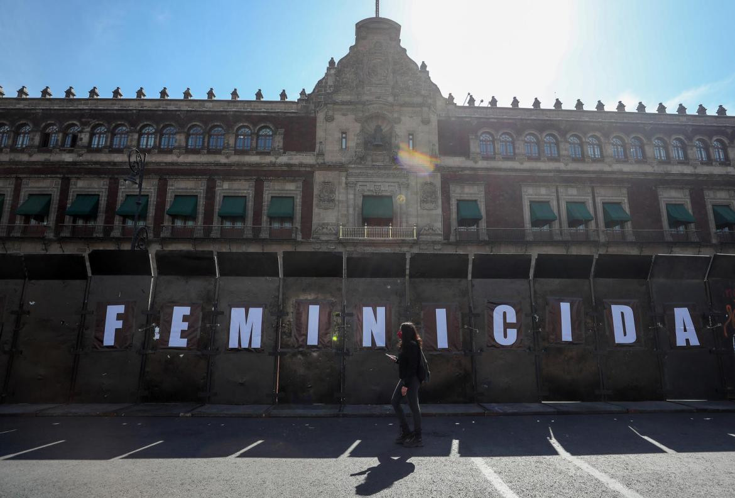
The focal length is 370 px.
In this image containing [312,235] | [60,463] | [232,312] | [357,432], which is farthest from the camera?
[312,235]

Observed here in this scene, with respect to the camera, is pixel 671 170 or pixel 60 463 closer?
pixel 60 463

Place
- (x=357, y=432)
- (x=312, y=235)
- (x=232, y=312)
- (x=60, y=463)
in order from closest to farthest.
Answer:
(x=60, y=463) < (x=357, y=432) < (x=232, y=312) < (x=312, y=235)

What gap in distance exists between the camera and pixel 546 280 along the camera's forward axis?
9594 mm

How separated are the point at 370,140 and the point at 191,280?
17.7m

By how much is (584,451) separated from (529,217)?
20.4 metres

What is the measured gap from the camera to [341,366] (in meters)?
8.88

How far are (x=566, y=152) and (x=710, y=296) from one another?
58.7ft

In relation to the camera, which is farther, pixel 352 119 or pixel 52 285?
pixel 352 119

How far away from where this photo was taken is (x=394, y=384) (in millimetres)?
8883

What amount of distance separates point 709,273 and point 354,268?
9.42m

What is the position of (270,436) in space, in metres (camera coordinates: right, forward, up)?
(-1.67, 6.40, -3.23)

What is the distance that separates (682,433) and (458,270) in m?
5.08

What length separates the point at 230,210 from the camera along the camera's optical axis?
76.4ft

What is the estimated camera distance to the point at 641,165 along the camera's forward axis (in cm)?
2528

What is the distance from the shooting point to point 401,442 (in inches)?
231

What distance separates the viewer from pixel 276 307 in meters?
9.17

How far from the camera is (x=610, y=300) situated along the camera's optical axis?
31.4 ft

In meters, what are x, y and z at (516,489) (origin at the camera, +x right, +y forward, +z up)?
(1.65, 4.12, -2.67)

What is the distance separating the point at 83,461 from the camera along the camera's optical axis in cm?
505

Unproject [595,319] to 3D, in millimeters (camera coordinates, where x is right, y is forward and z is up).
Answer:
(5786, 9445, -1796)

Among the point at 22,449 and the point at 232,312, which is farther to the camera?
the point at 232,312

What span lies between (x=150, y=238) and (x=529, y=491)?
24.5 m
